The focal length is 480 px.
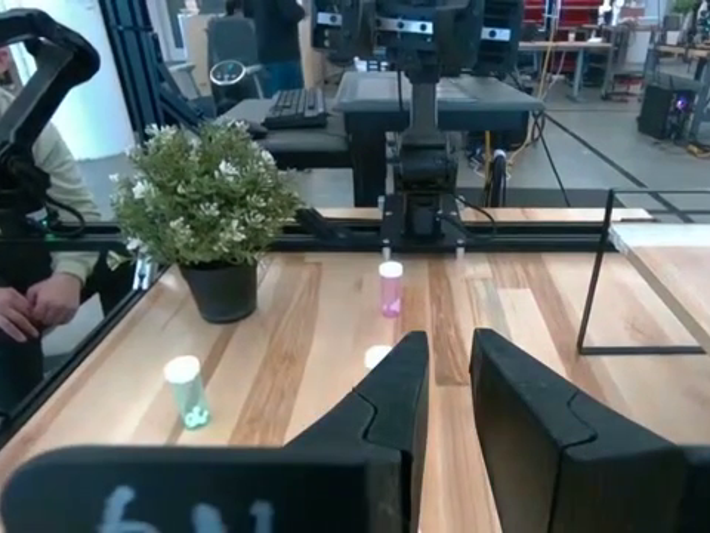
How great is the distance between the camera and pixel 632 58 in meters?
3.958

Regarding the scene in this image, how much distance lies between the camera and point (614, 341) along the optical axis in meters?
0.497

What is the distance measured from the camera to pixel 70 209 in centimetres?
78.5

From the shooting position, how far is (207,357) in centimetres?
51.7

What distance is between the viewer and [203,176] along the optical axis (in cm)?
47.7

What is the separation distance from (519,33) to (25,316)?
119.6 centimetres

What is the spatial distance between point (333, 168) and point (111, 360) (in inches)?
26.87

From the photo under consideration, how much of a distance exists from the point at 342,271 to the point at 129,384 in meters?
0.294

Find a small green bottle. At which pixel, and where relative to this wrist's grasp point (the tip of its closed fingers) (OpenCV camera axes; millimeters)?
(185, 390), offset (-160, 82, 300)

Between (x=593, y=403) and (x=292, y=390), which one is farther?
(x=292, y=390)

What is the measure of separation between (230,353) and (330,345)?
4.17 inches

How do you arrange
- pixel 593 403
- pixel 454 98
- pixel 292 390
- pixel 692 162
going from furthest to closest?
pixel 692 162 > pixel 454 98 > pixel 292 390 > pixel 593 403

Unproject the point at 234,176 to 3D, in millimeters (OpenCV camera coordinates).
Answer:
(-114, -86, 474)

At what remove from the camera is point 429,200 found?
0.681m

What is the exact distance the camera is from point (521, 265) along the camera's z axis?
2.160 feet

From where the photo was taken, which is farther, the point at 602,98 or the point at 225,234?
the point at 602,98

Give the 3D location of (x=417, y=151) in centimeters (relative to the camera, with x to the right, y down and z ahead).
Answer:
(8.7, -15.5, 64.6)

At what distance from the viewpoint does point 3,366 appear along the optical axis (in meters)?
1.139
